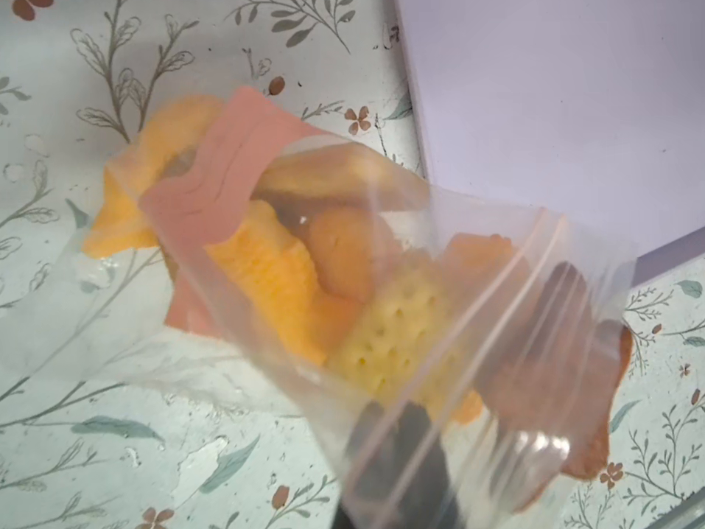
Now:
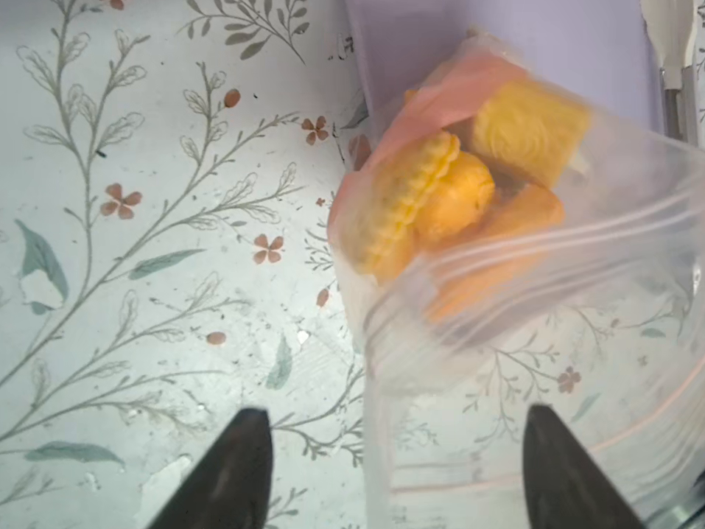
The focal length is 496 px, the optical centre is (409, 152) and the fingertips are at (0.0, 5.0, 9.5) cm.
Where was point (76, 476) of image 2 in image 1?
[119, 450]
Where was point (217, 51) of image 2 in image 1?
[264, 38]
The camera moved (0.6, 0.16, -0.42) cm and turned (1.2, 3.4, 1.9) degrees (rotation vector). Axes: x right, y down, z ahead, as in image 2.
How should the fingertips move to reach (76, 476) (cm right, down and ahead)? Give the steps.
Same point in image 1: (119, 450)
Lens distortion: small, but non-square pixels can throw off triangulation
Estimated depth: about 19.8 cm
Right of the camera: about -13.2 cm
Down from the camera: about 12.2 cm
Offset = (right, down, depth) - fingertips = (-13.2, 12.2, 19.8) - (0.0, 5.0, 9.5) = (-13.2, 7.2, 10.3) cm
If I closed now, would that point be between the fingertips? no
